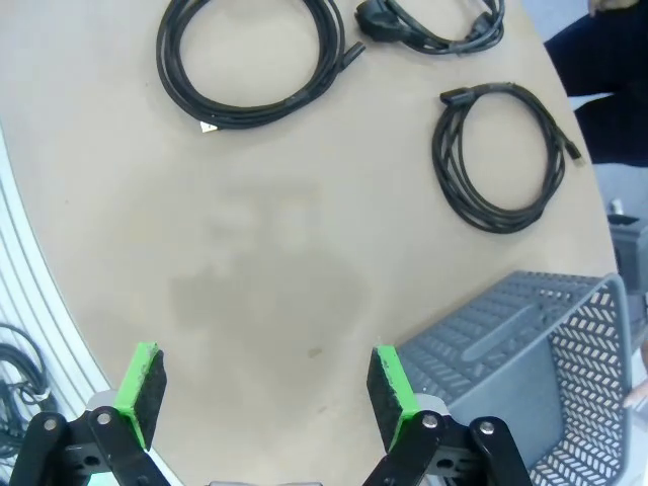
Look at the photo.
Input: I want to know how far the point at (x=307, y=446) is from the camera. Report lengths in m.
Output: 0.331 metres
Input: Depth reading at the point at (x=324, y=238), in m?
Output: 0.319 metres
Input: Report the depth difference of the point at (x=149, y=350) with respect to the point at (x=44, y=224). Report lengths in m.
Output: -0.155 metres
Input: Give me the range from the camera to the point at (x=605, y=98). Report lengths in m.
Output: 0.589 metres
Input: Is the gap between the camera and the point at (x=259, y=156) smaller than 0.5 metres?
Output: yep
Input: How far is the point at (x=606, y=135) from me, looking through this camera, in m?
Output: 0.608 metres
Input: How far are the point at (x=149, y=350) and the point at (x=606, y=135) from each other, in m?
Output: 0.887 metres
